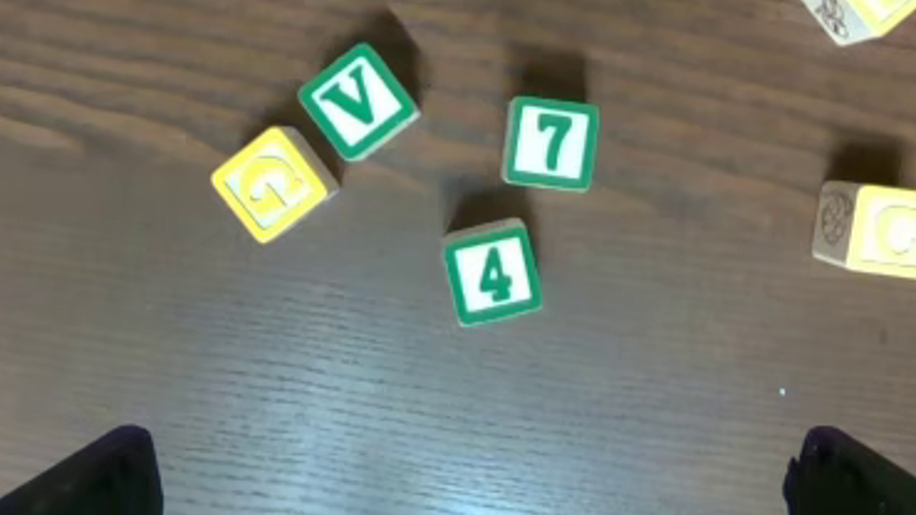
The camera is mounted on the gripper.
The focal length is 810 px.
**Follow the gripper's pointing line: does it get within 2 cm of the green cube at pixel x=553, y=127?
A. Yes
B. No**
B. No

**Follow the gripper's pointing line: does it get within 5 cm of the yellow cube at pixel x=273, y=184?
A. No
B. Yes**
A. No

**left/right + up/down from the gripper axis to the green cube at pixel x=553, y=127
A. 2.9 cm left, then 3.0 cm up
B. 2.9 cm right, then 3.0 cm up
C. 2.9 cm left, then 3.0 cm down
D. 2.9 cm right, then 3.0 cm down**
D. 2.9 cm right, then 3.0 cm down

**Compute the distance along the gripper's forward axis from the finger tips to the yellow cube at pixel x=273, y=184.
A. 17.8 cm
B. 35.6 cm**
A. 17.8 cm

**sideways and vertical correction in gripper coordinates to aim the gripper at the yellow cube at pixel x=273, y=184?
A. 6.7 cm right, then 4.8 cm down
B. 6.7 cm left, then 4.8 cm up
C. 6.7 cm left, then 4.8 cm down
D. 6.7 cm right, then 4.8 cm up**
C. 6.7 cm left, then 4.8 cm down

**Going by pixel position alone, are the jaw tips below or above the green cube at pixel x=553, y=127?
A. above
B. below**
B. below

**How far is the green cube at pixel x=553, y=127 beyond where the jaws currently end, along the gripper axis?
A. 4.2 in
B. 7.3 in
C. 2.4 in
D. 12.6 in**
B. 7.3 in

